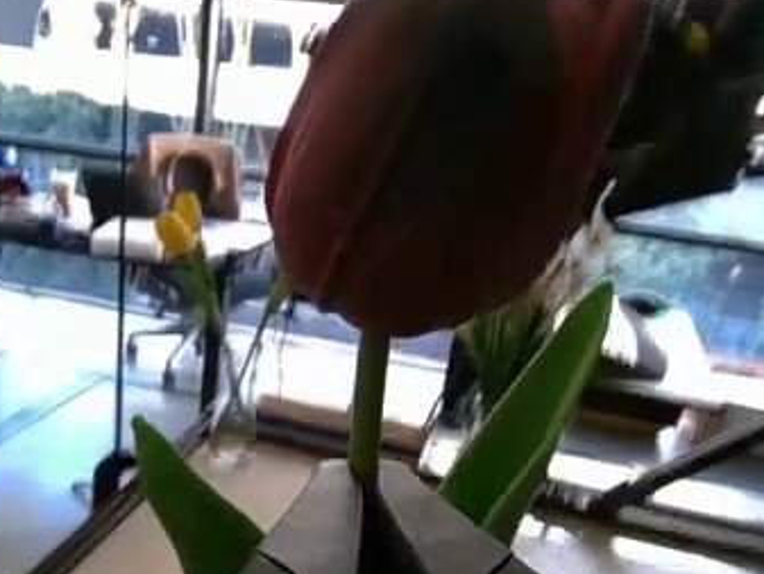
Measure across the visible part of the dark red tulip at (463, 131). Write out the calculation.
Physical span ≈ 3.4 cm
Endpoints: (308, 74), (589, 178)
Span in pixels = √((589 − 308)² + (178 − 74)²) = 300 px
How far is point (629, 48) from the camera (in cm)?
7.7
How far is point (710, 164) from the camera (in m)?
0.414
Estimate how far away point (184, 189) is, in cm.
316.2
